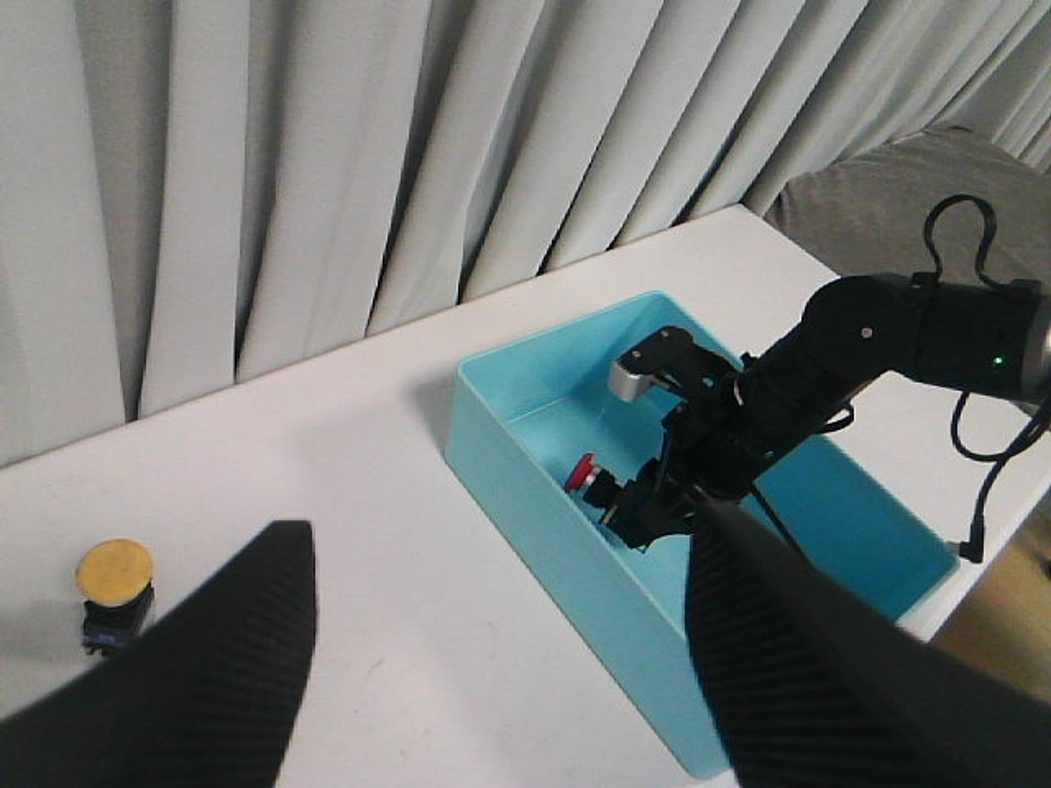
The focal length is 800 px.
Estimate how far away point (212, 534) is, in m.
0.556
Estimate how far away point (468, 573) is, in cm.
58.7
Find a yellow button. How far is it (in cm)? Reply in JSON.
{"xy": [115, 570], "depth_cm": 43.9}
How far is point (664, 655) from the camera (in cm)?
50.1
